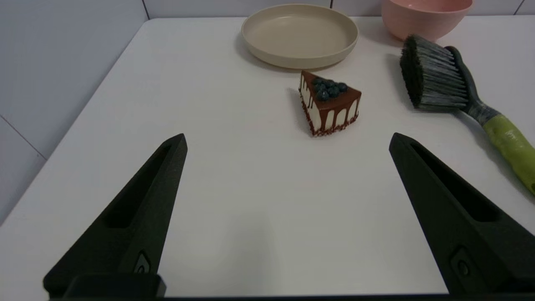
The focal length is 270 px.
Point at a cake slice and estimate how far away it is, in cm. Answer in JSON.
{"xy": [331, 99], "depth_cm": 32.5}
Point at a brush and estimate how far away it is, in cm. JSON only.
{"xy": [437, 76], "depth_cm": 36.2}
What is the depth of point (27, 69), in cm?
31.6
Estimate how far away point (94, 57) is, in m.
0.426
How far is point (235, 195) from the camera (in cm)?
29.2
